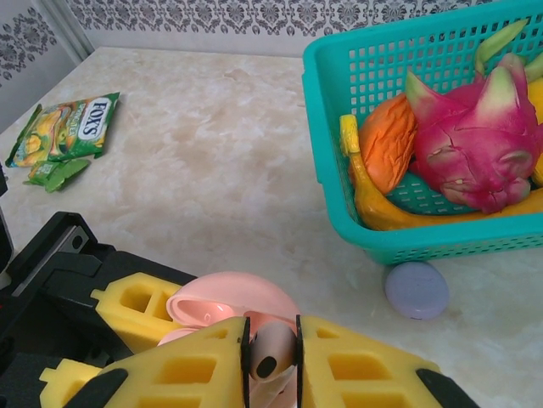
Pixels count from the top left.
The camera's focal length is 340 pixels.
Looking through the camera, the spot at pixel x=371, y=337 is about 277 mm away.
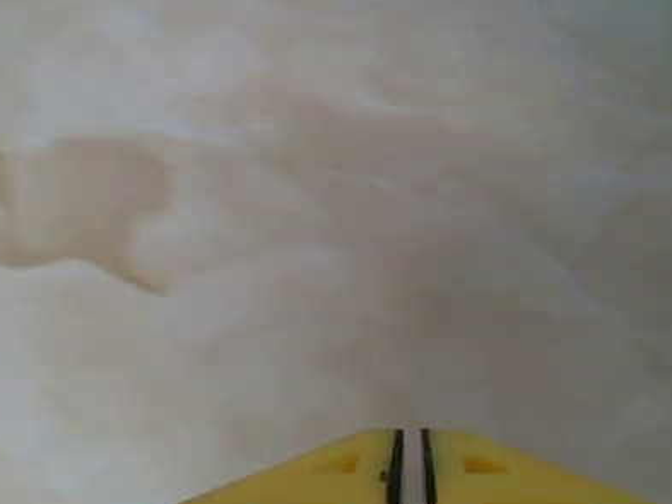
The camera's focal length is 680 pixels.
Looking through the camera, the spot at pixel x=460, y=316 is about 122 mm away.
